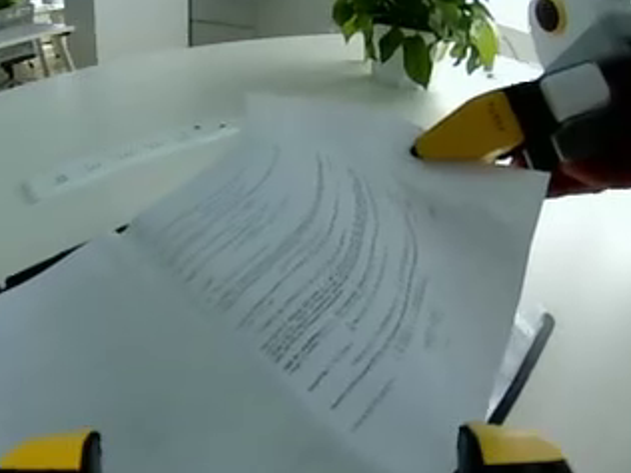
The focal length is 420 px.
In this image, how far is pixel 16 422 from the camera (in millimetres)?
175

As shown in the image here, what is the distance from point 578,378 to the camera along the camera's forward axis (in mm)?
246

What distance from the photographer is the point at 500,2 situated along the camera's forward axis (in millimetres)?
1954

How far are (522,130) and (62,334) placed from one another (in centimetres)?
28.3

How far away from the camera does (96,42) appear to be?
223.6cm

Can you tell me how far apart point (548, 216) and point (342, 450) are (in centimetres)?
37.6

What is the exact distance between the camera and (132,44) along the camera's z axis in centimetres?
245.6

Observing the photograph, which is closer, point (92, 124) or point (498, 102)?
point (498, 102)

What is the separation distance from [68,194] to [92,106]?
1.011 feet

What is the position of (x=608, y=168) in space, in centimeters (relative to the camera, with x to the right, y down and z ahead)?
(15.4, -3.5, 18.0)

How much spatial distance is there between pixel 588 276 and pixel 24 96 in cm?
96.0

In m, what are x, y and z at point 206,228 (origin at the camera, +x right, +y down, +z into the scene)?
(-0.085, -0.006, 0.321)

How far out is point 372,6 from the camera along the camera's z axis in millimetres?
725

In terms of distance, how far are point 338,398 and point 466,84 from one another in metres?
0.930

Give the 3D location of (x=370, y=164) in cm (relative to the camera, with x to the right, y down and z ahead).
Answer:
(2.7, -3.5, 20.3)

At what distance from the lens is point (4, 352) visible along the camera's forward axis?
21.1 centimetres

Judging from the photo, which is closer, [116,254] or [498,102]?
[498,102]

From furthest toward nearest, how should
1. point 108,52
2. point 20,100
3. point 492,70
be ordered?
1. point 108,52
2. point 492,70
3. point 20,100

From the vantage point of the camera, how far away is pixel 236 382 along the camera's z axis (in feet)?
0.716

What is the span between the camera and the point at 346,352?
0.790 feet

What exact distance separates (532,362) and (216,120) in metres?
0.491

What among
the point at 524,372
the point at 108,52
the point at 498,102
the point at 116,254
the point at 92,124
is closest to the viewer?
the point at 498,102

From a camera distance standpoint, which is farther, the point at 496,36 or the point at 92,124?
the point at 496,36
